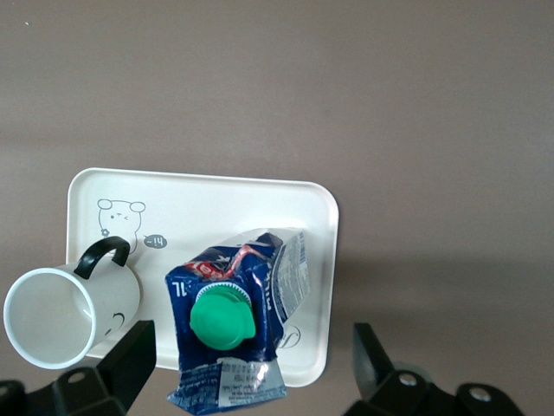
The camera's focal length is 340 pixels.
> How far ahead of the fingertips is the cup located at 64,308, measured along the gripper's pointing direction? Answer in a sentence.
Depth-wise, along the approach, the cup located at 64,308 lies in front of the fingers by 19.6 centimeters.
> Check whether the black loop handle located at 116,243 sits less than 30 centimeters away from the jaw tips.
yes
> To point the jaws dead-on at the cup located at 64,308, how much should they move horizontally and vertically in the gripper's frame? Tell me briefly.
Move 22.4 centimeters left and 7.2 centimeters down.
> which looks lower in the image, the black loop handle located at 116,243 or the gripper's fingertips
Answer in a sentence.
In the image, the gripper's fingertips appear lower than the black loop handle located at 116,243.
